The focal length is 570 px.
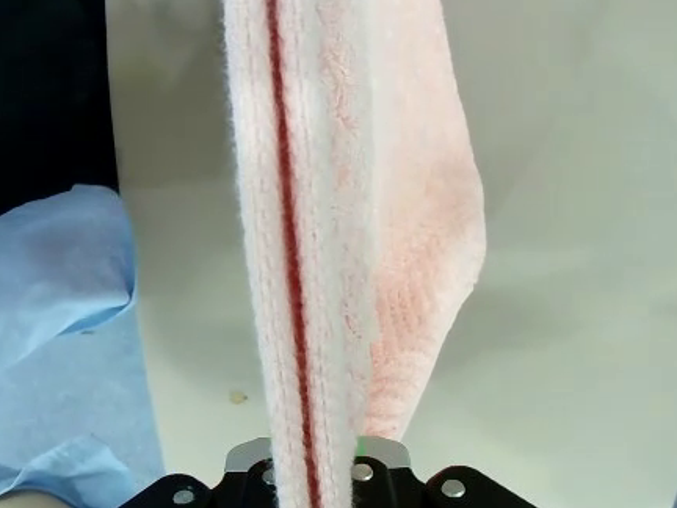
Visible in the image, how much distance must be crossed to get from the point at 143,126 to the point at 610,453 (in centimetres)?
57.8

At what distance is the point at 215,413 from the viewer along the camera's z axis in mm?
574

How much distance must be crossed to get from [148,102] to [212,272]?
17.1cm

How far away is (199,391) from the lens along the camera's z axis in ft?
1.866

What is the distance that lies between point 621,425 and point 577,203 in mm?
244

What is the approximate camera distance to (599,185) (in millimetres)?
464

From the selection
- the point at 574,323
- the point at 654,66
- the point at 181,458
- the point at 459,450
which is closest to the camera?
the point at 654,66

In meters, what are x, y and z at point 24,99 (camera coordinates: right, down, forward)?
(-0.256, -0.126, 0.404)

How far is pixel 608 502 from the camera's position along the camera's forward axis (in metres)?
0.551

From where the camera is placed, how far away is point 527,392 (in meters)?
0.525

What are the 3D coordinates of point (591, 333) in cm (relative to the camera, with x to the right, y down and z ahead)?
(24.0, 7.5, 50.1)

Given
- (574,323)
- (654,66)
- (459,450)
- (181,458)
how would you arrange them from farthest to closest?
(181,458) > (459,450) > (574,323) > (654,66)

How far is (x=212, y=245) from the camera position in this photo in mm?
523

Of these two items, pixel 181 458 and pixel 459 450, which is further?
pixel 181 458

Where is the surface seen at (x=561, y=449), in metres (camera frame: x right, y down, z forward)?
(0.233, 0.203, 0.538)

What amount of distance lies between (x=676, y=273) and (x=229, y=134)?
0.436m

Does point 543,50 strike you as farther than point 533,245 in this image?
No

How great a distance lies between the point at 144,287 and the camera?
0.544 m

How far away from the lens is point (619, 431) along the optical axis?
526mm

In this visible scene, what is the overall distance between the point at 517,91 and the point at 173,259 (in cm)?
35.1

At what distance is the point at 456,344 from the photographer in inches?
20.41

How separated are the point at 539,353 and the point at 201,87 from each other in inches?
15.66
